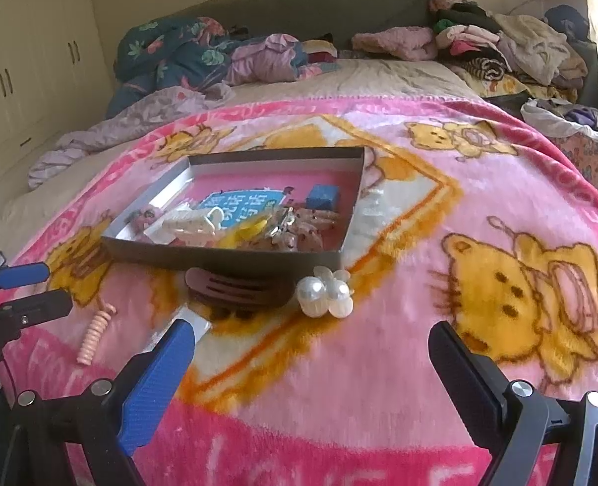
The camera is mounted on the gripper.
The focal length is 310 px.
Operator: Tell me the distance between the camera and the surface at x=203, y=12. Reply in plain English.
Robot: The depth is 67.8 inches.
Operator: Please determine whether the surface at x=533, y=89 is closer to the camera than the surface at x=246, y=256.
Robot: no
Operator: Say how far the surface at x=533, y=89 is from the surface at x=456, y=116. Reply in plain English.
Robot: ~43.8 inches
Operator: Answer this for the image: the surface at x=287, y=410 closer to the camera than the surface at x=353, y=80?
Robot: yes
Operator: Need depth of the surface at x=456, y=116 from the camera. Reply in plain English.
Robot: 22.6 inches or so.
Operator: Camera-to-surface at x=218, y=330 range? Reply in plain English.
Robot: 10.1 inches.
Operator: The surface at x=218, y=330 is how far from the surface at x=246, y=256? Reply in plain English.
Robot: My estimate is 2.8 inches.
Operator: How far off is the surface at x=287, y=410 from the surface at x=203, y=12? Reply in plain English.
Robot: Around 98.4 inches.
